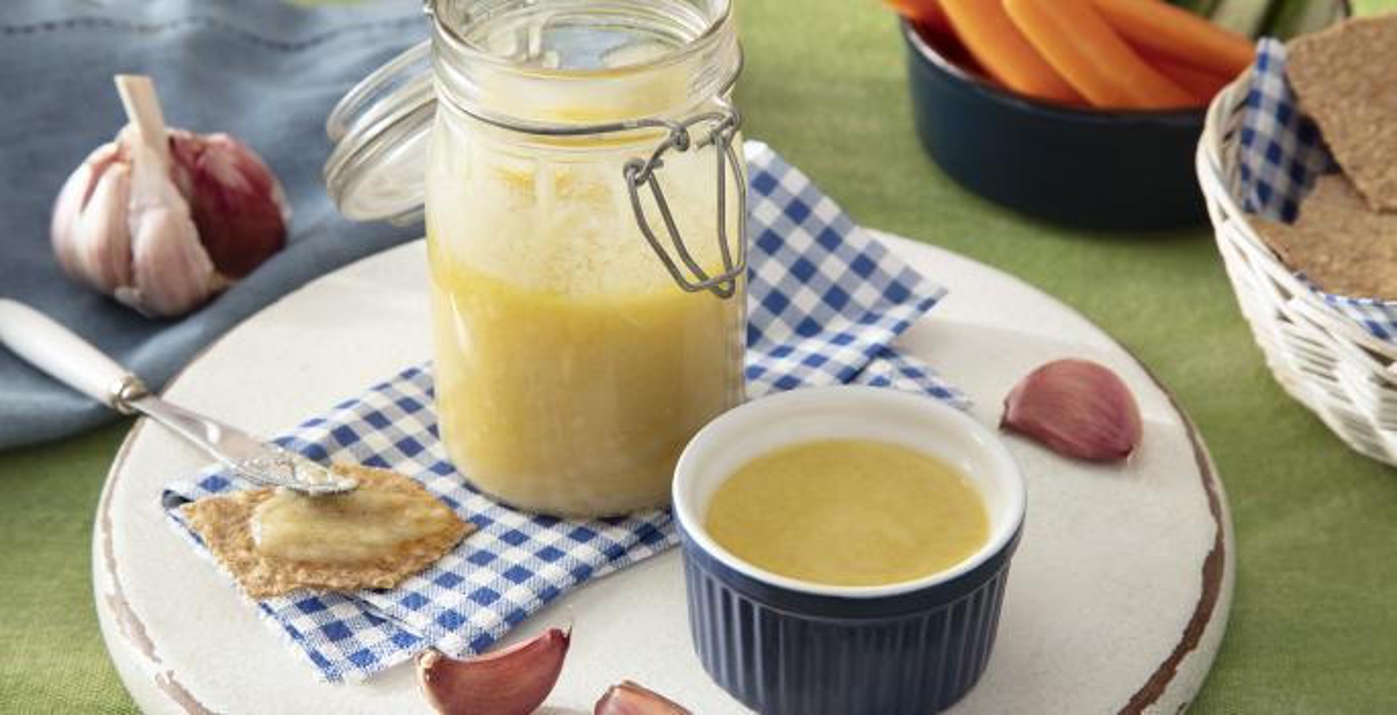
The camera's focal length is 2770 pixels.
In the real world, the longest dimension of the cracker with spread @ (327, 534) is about 7.4 centimetres.
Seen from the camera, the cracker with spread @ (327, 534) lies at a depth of 75.3 centimetres.
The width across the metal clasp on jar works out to 2.9 centimetres.
